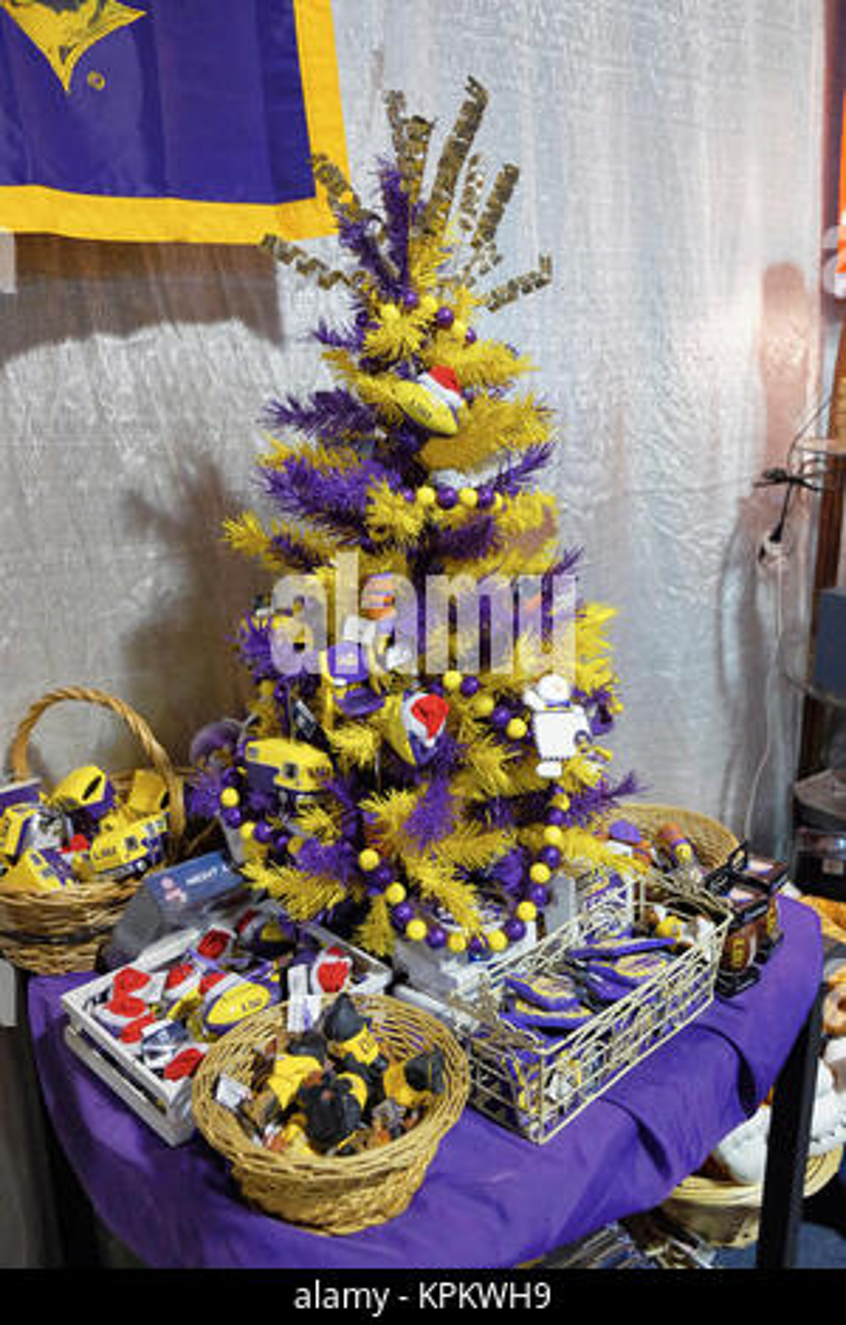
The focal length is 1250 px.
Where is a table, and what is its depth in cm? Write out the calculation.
Position in the image: (475, 1157)
Edge pixels: (91, 1196), (807, 1100)
Size in the image = √((807 − 91)² + (1196 − 1100)²) = 722 px
Physical size ≈ 73.0 cm
Depth = focal length × physical size / size in the image = 1250 × 73.0 / 722 = 126.4 cm
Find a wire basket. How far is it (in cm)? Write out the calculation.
Position in the image: (607, 1036)
Edge pixels: (477, 1109), (723, 903)
Size in the image = √((723 − 477)² + (1109 − 903)²) = 321 px
Physical size ≈ 33.3 cm
Depth = focal length × physical size / size in the image = 1250 × 33.3 / 321 = 129.7 cm
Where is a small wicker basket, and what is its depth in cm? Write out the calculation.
Position in the image: (325, 1174)
Edge pixels: (224, 1157), (466, 1092)
Size in the image = √((466 − 224)² + (1157 − 1092)²) = 251 px
Physical size ≈ 22.6 cm
Depth = focal length × physical size / size in the image = 1250 × 22.6 / 251 = 112.5 cm
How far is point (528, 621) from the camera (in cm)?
143.9
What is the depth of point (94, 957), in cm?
155.0
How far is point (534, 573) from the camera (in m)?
1.48
